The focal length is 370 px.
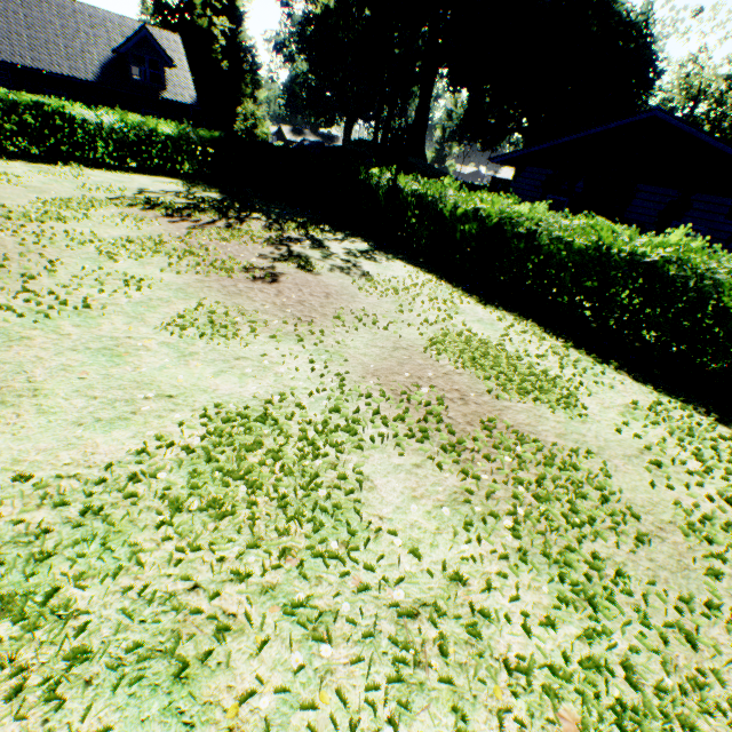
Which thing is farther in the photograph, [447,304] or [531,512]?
[447,304]

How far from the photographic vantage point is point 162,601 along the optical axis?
251 centimetres

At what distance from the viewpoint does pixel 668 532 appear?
368cm

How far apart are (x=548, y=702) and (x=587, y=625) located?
0.70m

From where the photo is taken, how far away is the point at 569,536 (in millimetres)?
3328

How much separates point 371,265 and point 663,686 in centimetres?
973

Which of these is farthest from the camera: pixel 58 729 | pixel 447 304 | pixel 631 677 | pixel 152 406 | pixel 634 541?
pixel 447 304

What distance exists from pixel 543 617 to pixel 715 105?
70.1m

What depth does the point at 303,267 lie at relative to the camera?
30.7 feet

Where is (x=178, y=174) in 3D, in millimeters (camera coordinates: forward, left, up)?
(19875, 10155, 10403)

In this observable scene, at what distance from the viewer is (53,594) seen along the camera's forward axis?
2.41m

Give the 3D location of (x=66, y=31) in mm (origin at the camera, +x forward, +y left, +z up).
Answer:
(22969, 18770, 20995)

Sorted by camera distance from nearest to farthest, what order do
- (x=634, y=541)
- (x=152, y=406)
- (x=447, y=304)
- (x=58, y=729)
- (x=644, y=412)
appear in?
(x=58, y=729) → (x=634, y=541) → (x=152, y=406) → (x=644, y=412) → (x=447, y=304)

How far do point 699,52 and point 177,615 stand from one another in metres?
70.1

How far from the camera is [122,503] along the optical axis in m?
3.04

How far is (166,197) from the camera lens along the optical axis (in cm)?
1341

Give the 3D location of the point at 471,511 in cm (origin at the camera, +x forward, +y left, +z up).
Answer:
(345, -100, -137)

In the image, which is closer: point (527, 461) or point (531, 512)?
point (531, 512)

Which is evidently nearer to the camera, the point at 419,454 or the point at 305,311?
the point at 419,454

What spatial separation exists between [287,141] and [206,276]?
78399 millimetres

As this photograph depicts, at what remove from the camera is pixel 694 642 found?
2.70 metres

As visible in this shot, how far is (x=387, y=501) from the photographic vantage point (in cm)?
341

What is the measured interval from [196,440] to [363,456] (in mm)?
1705
